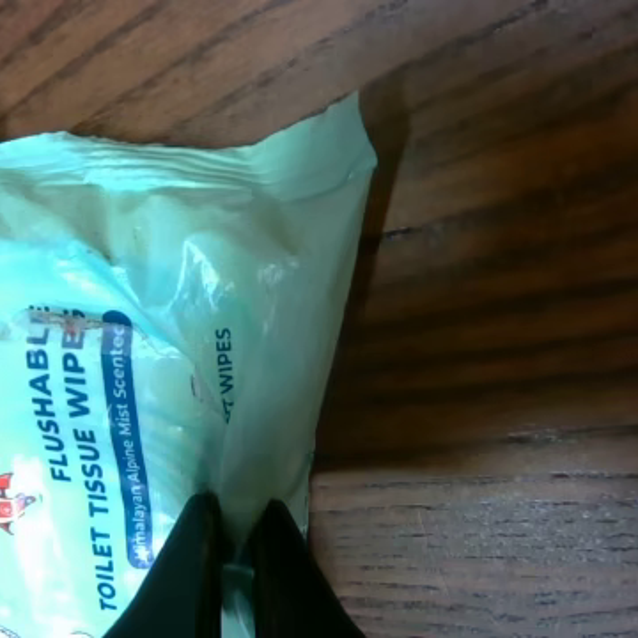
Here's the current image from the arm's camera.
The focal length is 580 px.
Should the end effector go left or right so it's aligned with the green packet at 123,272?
left
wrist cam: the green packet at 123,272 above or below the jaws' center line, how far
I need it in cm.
4.0 up
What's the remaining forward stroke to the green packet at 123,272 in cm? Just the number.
1.3
